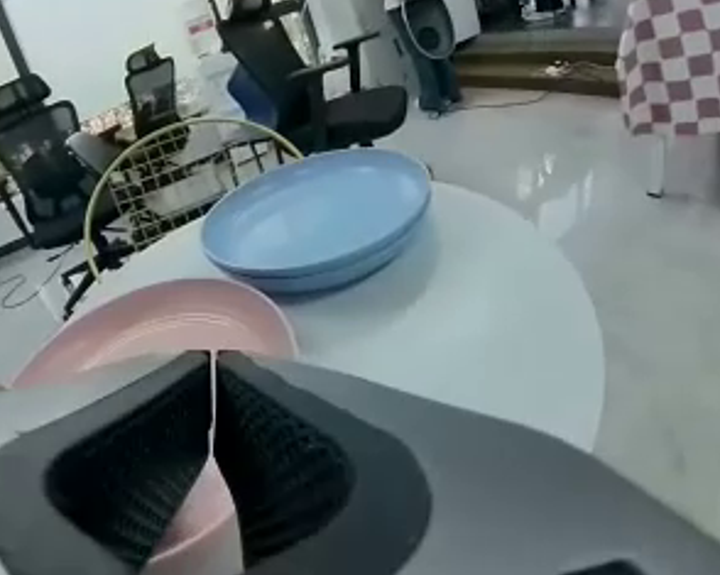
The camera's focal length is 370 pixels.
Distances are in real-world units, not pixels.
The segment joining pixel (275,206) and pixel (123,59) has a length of 2.92 metres.
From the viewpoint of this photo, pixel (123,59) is 2.13 metres away.
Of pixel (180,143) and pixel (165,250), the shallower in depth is pixel (165,250).
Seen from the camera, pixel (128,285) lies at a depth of 0.39 metres.
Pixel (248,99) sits 1.78 metres from the camera.
